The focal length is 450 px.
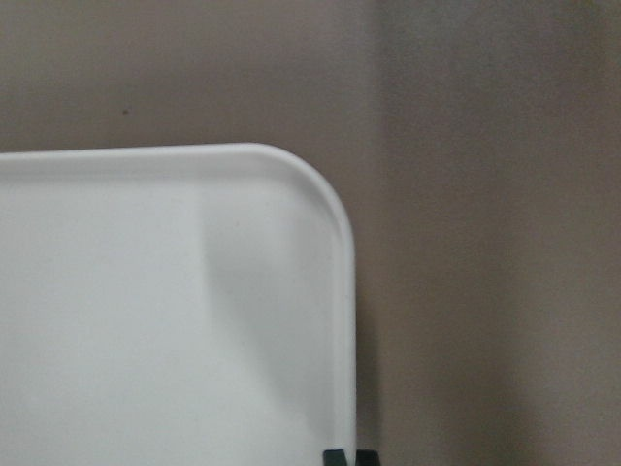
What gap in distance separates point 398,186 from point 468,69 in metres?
0.07

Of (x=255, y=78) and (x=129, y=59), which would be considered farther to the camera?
(x=129, y=59)

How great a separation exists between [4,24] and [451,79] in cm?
30.2

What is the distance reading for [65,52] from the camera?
296 mm

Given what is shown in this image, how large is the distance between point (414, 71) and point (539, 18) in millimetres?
64

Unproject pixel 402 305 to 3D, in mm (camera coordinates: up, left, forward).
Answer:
(-42, -51, 253)

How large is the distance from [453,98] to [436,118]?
1.3 cm

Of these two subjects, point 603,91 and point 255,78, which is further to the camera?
point 255,78

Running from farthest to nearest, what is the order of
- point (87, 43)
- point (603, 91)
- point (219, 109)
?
point (87, 43) → point (219, 109) → point (603, 91)

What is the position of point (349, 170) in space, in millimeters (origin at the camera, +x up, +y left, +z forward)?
(35, -21, 253)

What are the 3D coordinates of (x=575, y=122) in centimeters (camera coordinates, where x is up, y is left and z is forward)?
(5.4, -13.0, 22.1)

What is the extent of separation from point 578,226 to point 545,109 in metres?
0.06

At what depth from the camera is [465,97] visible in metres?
0.23

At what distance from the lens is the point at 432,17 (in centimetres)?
23.3

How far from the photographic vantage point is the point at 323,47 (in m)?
0.25

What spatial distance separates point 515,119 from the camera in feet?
0.75

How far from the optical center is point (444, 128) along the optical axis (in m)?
0.24

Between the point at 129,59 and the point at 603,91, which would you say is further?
the point at 129,59

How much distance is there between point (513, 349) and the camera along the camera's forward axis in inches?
9.42

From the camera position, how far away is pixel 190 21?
0.27m

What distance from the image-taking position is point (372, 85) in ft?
0.80

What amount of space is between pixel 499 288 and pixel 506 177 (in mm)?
59

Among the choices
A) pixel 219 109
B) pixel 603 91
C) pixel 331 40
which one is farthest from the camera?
pixel 219 109
